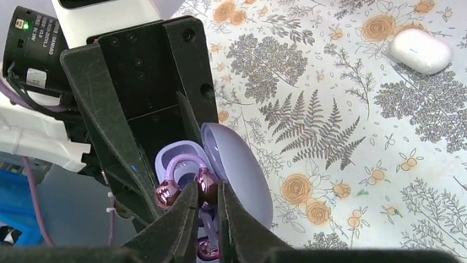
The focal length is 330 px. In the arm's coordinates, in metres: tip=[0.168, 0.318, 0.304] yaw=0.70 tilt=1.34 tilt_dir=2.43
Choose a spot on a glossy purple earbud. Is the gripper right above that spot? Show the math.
Glossy purple earbud: pixel (168, 194)
Where the gripper would land: (355, 252)
Error right in the image ≈ -0.014 m
Error up in the image ≈ -0.003 m
Image right, in the arm's axes = (cos(yaw), sin(yaw)) = (cos(0.70), sin(0.70)) = (0.765, 0.644)
Image up, in the arm's axes = (-sin(yaw), cos(yaw)) = (-0.644, 0.765)
Move = error right × image right + error up × image up = -0.014 × (0.765, 0.644) + (-0.003) × (-0.644, 0.765) = (-0.009, -0.011) m
Goal = tip + move = (0.168, 0.318) + (-0.009, -0.011) = (0.159, 0.307) m
Distance to move = √((-0.009)² + (-0.011)²) = 0.014 m
Lined up (within 0.02 m)? 0.014 < 0.02, so yes
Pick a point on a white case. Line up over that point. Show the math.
White case: pixel (420, 51)
Where the gripper would land: (355, 252)
Error right in the image ≈ 0.112 m
Error up in the image ≈ 0.209 m
Image right, in the arm's axes = (cos(yaw), sin(yaw)) = (cos(0.70), sin(0.70)) = (0.765, 0.644)
Image up, in the arm's axes = (-sin(yaw), cos(yaw)) = (-0.644, 0.765)
Move = error right × image right + error up × image up = 0.112 × (0.765, 0.644) + 0.209 × (-0.644, 0.765) = (-0.049, 0.232) m
Goal = tip + move = (0.168, 0.318) + (-0.049, 0.232) = (0.119, 0.550) m
Distance to move = √((-0.049)² + 0.232²) = 0.237 m
Lined up before moving (within 0.02 m)? 0.237 ≥ 0.02, so no
